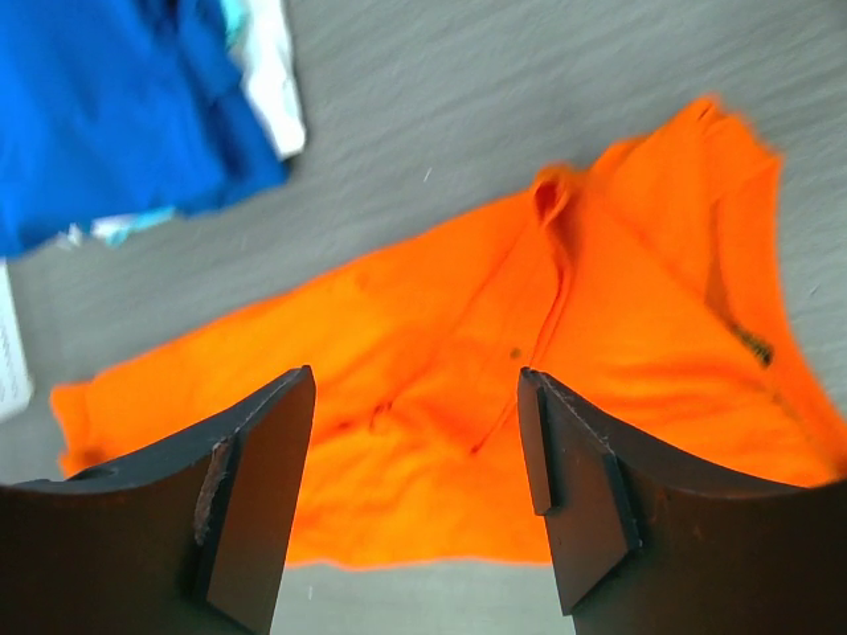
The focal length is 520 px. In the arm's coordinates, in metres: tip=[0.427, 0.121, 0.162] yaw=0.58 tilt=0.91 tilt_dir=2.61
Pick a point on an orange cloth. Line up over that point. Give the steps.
Orange cloth: at (622, 278)
Spot straight below the gripper: (545, 334)
Gap right in the picture ≈ 0.036 m
Gap up in the picture ≈ 0.029 m
Picture right, in the arm's axes = (cos(yaw), sin(yaw)) = (cos(0.58), sin(0.58)) = (0.836, 0.548)
Picture up, in the arm's axes = (-sin(yaw), cos(yaw)) = (-0.548, 0.836)
Move = gap right × picture right + gap up × picture up = 0.036 × (0.836, 0.548) + 0.029 × (-0.548, 0.836) = (0.014, 0.044) m
Goal = tip + move = (0.427, 0.121) + (0.014, 0.044) = (0.441, 0.165) m
Length of the move = √(0.014² + 0.044²) = 0.046 m
Lined up before moving (within 0.02 m)? 0.046 ≥ 0.02, so no
